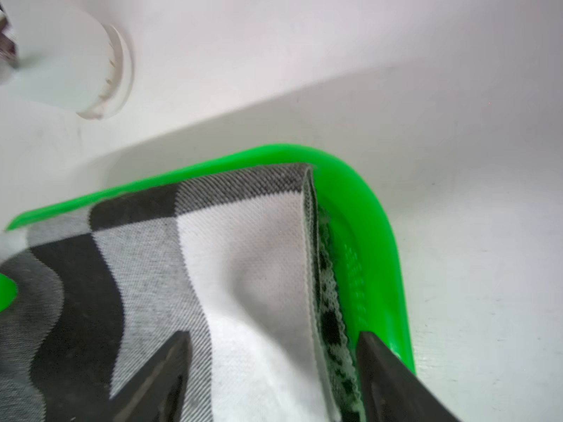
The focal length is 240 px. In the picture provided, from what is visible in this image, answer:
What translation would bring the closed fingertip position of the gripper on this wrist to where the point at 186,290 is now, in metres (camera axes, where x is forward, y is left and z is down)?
(0.040, 0.050, -0.007)

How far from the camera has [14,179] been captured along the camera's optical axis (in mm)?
357

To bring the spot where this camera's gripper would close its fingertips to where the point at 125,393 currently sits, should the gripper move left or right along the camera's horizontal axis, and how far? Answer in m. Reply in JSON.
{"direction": "left", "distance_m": 0.040}

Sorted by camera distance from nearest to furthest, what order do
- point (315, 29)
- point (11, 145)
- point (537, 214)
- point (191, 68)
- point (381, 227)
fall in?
point (381, 227)
point (537, 214)
point (315, 29)
point (191, 68)
point (11, 145)

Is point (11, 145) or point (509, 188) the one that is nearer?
point (509, 188)

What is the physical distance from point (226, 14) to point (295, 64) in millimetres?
99

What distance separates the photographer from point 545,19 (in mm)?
183

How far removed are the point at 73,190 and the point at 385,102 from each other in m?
0.40

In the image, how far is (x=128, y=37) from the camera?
0.961ft

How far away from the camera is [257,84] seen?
0.24m

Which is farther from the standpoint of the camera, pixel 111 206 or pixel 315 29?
pixel 315 29

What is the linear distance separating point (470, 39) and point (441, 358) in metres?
0.23

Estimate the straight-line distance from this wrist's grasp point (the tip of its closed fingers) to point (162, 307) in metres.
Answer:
0.09

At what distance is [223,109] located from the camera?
24.9 cm

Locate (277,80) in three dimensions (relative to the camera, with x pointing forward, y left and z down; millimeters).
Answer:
(230, 5, -119)

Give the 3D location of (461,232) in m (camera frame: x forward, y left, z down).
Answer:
(0.194, -0.140, 0.015)

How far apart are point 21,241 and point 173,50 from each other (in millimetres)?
235

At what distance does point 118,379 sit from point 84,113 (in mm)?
313

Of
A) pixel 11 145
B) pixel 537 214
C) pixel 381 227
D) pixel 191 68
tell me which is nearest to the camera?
pixel 381 227

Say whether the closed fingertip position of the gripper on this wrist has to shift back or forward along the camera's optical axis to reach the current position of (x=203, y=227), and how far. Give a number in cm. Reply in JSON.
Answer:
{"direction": "forward", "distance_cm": 3.1}

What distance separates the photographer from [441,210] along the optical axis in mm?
198

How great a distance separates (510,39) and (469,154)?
83 mm

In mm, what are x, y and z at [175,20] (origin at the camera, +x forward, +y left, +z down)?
(271, 126, -209)

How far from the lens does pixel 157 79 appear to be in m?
0.28

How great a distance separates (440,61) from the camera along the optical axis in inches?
7.85

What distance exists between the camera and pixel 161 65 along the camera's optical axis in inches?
10.87

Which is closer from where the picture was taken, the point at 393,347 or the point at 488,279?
the point at 393,347
